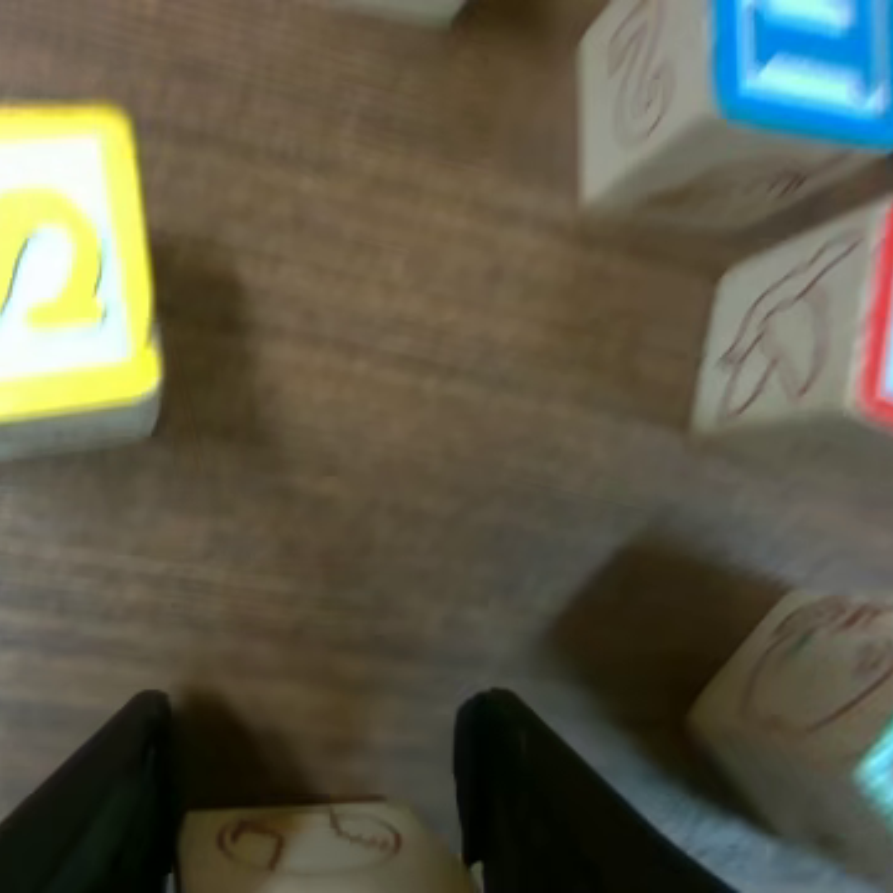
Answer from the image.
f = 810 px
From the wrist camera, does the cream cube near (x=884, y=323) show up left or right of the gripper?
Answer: right
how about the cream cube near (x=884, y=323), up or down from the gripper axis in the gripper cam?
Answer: up
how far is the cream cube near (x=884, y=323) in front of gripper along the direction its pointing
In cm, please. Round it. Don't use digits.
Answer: three centimetres
